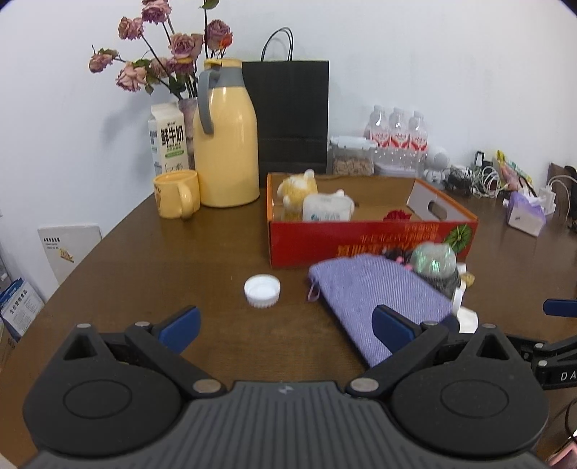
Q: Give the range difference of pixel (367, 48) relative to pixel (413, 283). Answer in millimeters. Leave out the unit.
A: 349
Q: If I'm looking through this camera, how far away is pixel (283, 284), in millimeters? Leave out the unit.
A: 336
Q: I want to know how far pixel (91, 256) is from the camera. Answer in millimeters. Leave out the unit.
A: 383
